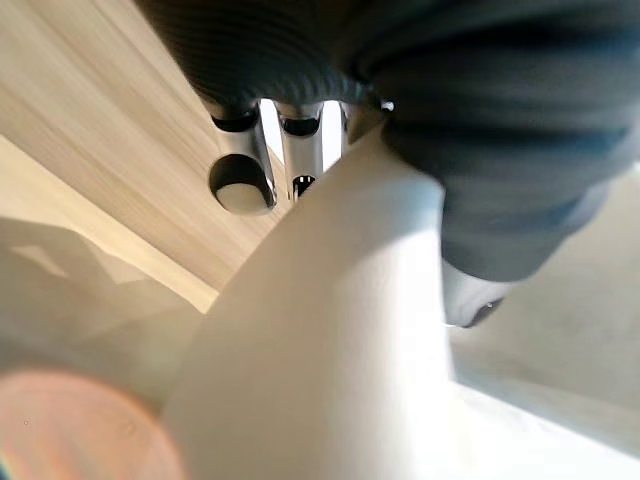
Prompt: Which one is closer to the lens, the point at (203, 314) or the point at (232, 432), in this image?
Response: the point at (232, 432)

Prompt: Could you check which is nearer to the camera, the point at (40, 374) or the point at (468, 279)?
Response: the point at (468, 279)

Prompt: Figure out whether the point at (303, 264) or the point at (157, 111) is nearer the camera.
Response: the point at (303, 264)

